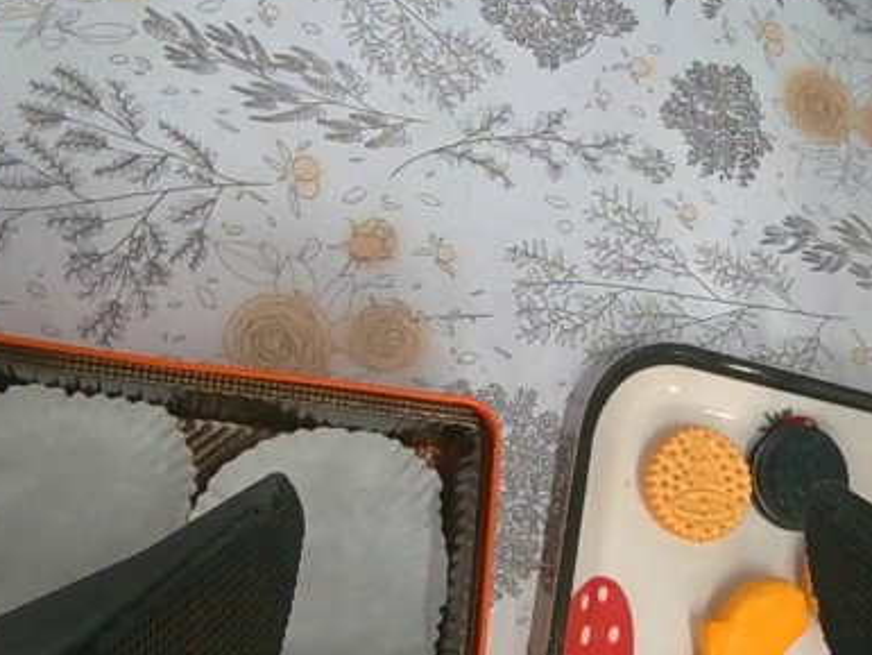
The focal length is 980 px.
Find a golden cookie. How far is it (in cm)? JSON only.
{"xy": [696, 465], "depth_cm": 40.5}
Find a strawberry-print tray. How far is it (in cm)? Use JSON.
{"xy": [635, 585], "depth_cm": 39.7}
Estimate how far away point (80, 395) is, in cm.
31.7
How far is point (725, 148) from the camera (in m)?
0.46
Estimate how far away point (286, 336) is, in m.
0.37
